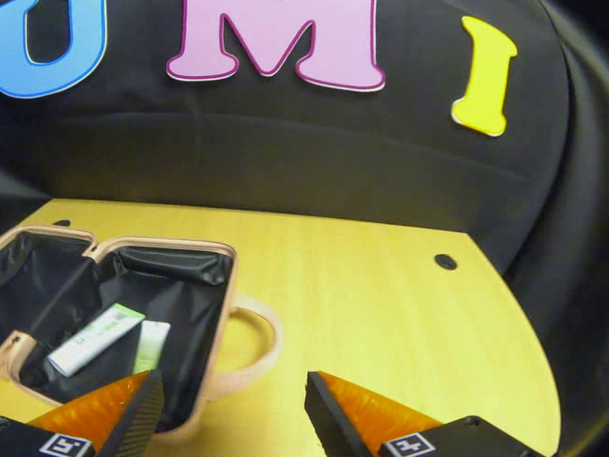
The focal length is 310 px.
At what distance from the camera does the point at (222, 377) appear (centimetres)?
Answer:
25 cm.
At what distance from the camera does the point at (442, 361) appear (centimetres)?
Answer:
37 cm.
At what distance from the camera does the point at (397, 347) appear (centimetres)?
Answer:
38 cm.
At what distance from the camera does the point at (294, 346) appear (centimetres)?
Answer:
36 cm.
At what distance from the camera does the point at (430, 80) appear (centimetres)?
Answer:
46 cm.
